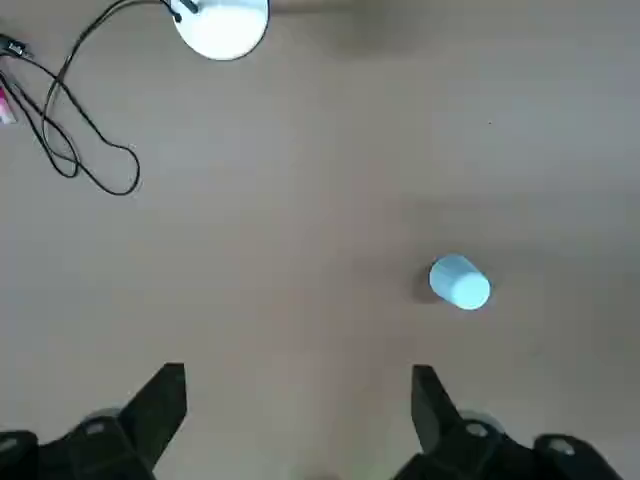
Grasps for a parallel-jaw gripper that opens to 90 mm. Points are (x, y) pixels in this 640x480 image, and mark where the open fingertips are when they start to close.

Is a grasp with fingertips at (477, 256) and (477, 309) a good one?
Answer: Yes

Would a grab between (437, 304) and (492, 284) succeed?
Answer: Yes

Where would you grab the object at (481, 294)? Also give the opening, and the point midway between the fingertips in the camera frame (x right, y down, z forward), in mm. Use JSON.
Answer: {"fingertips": [[442, 303], [478, 262]], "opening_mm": 84, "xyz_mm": [212, 58, 593]}

